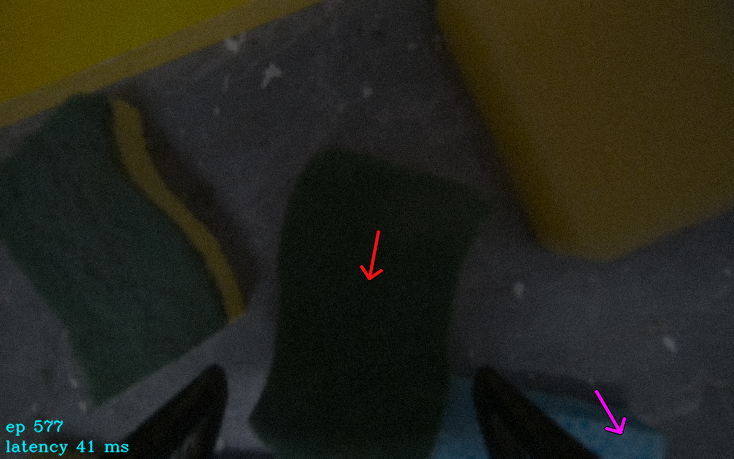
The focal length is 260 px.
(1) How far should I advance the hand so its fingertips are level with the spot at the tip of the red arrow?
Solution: 1.5 cm
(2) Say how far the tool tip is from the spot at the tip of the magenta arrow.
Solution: 9.7 cm
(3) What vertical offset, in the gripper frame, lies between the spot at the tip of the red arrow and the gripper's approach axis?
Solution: up 3.0 cm
